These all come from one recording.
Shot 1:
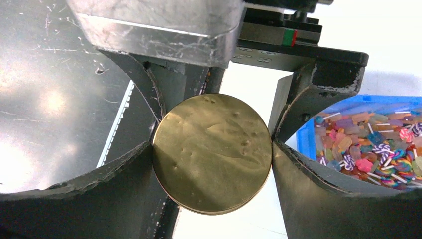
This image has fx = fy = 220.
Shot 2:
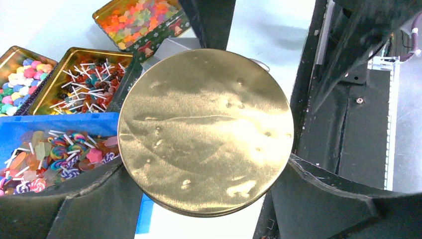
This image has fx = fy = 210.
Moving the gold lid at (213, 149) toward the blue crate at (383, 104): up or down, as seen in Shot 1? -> up
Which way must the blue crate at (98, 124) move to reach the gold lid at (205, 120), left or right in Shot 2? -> right
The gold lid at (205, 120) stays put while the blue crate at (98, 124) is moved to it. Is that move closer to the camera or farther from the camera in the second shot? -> closer
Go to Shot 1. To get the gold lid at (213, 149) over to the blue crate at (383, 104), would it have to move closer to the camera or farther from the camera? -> farther
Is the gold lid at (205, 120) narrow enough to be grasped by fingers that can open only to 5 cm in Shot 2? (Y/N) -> N
